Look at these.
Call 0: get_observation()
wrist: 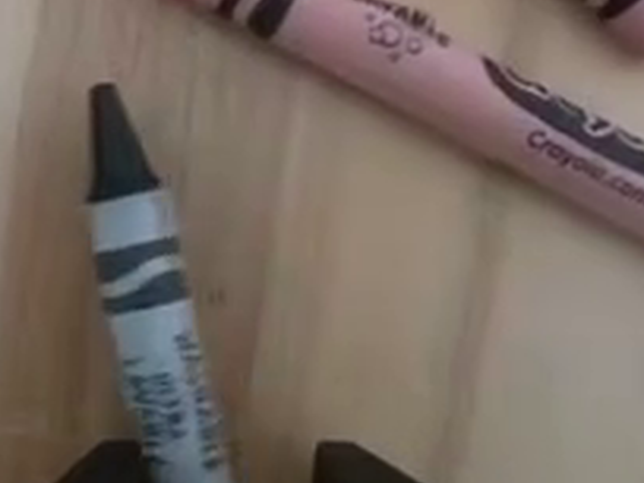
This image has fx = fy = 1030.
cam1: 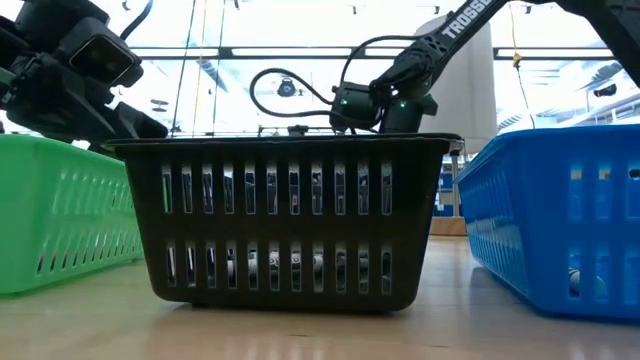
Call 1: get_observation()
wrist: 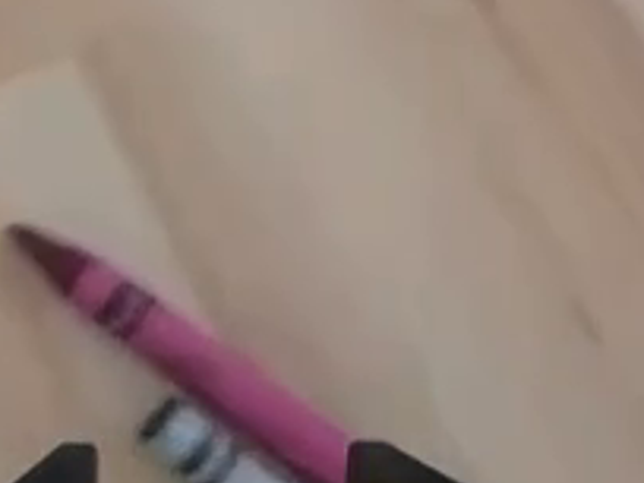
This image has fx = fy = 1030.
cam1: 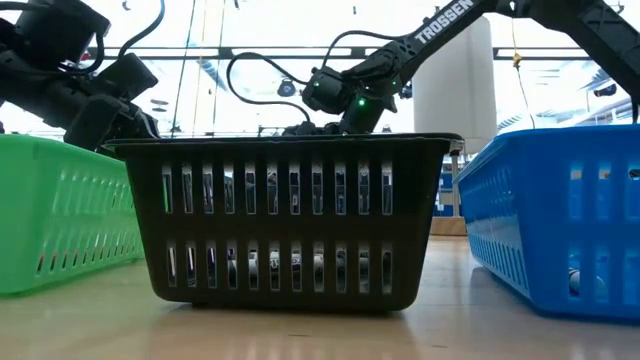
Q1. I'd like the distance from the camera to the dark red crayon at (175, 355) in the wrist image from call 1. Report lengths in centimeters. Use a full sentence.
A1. Looking through the camera, the dark red crayon at (175, 355) in the wrist image from call 1 is about 15.2 cm away.

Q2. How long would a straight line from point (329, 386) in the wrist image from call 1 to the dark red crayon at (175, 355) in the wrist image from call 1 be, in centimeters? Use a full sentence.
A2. The dark red crayon at (175, 355) in the wrist image from call 1 lies at a distance from point (329, 386) in the wrist image from call 1 of about 2.6 cm.

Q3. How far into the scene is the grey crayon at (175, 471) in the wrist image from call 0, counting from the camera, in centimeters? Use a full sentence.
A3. The camera sees the grey crayon at (175, 471) in the wrist image from call 0 at a depth of 9.6 cm.

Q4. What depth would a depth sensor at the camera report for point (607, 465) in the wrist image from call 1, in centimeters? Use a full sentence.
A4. Point (607, 465) in the wrist image from call 1 lies at roughly 17.2 cm from the camera.

